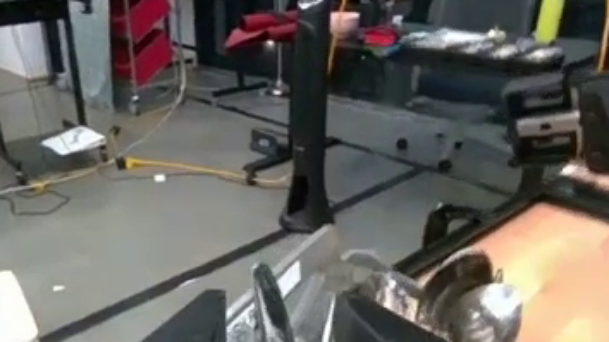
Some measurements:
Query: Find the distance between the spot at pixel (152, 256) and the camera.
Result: 2.28 m
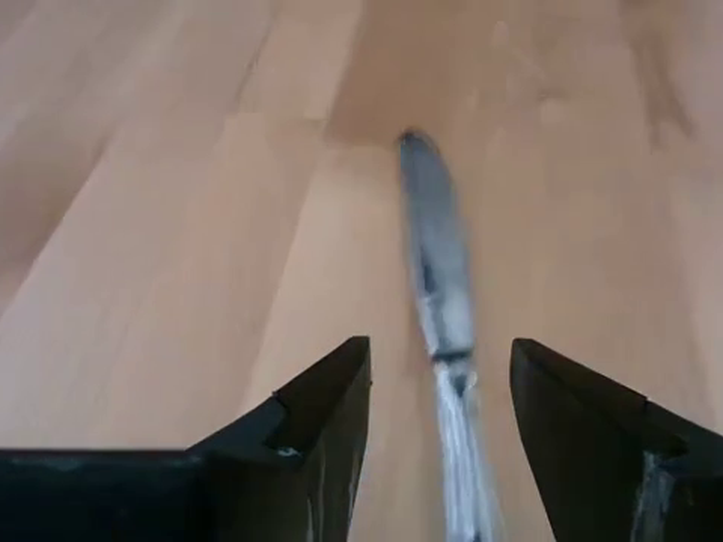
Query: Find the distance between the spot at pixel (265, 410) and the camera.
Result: 0.07 m
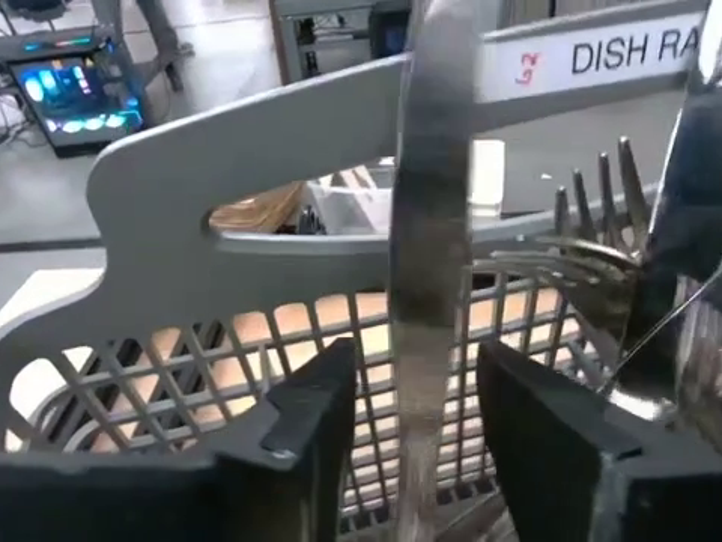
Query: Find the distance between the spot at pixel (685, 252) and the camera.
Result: 0.11 m
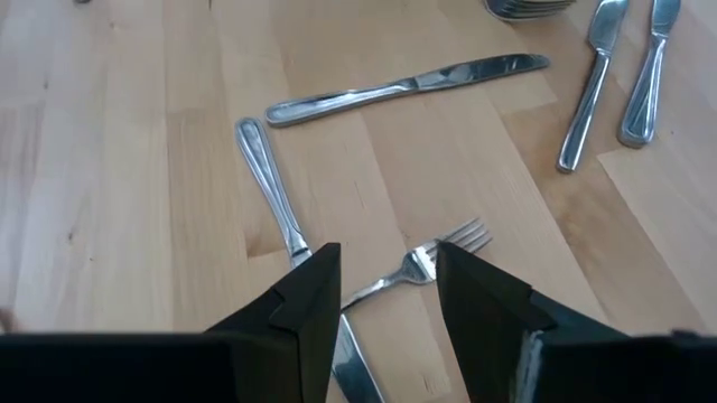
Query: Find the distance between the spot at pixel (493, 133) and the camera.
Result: 0.25 m
